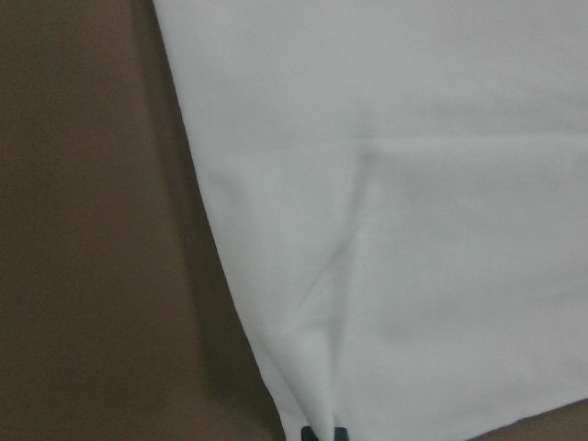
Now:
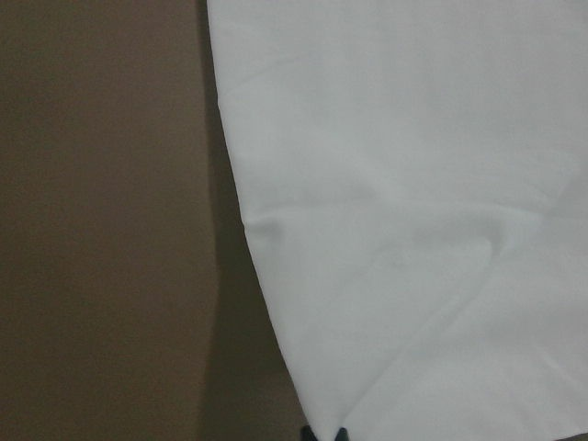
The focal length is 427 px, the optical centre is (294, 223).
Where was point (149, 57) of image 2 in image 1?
out of view
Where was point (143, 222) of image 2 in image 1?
out of view
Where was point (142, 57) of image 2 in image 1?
out of view
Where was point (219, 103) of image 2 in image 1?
out of view
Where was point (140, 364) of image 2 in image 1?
out of view
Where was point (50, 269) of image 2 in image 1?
out of view
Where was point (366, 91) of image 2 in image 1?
out of view
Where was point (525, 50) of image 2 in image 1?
out of view
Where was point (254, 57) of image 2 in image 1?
out of view
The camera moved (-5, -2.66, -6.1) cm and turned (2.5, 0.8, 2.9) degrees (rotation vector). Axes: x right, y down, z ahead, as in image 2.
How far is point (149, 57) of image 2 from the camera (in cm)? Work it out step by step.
Match in image 1: out of view, so can't triangulate
Estimated depth: about 22.4 cm
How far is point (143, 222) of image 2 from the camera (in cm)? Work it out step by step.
Match in image 1: out of view, so can't triangulate
Estimated depth: about 21.2 cm
